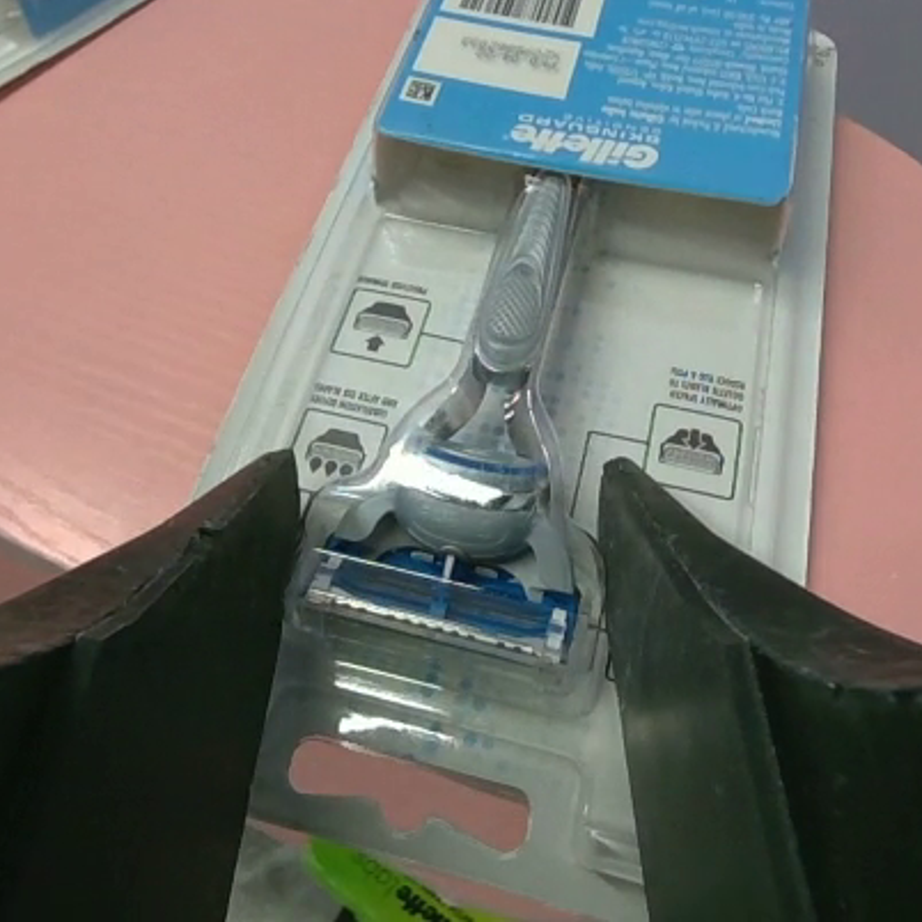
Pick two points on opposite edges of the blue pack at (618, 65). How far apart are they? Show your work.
Actual span: about 7.9 cm
Edge pixels: (415, 33), (800, 95)
Apparent span = sqrt((800 - 415)^2 + (95 - 33)^2) = 390 px
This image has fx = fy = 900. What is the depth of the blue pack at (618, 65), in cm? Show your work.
Distance = focal length * actual span / apparent span = 900 * 7.9 / 390 = 18.2 cm
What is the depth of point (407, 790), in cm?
12.5
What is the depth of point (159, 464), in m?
0.160
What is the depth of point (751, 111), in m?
0.175
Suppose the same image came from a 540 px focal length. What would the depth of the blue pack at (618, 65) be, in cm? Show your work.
Distance = focal length * actual span / apparent span = 540 * 7.9 / 390 = 10.9 cm
